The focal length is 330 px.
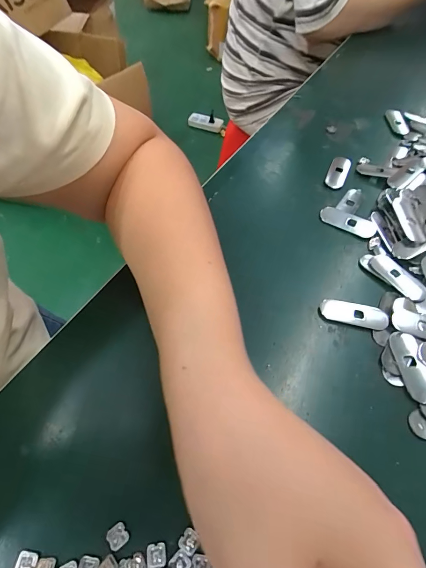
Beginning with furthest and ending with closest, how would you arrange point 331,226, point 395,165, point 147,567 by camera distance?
point 395,165 → point 331,226 → point 147,567

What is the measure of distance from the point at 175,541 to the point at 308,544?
0.12 meters

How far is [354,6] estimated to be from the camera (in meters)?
0.49

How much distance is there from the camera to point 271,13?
623 millimetres

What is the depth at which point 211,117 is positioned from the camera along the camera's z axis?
1526 millimetres

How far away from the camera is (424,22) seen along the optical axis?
55.4cm

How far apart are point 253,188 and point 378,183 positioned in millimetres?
128

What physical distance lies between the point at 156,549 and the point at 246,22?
0.85 m

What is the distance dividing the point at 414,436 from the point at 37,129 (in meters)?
0.29

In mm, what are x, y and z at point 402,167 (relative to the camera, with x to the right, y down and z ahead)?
(196, -120, 343)

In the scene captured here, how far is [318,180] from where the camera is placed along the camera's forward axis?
343 mm

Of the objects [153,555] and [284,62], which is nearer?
[153,555]

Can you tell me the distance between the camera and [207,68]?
6.019ft

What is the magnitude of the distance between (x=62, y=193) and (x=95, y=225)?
3.421ft

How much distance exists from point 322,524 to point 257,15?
32.18 inches

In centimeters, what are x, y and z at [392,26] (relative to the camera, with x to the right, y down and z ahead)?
(29.7, -42.6, 54.8)

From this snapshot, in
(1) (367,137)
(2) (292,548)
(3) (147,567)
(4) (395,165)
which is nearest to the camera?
(2) (292,548)

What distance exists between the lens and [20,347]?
1.000ft

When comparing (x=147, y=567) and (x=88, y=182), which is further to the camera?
(x=88, y=182)

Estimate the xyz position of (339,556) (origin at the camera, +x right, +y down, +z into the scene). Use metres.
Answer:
(0.036, 0.078, 0.094)

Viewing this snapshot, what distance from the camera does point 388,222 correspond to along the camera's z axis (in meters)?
0.31

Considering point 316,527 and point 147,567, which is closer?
point 316,527

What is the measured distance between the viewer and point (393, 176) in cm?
33.9
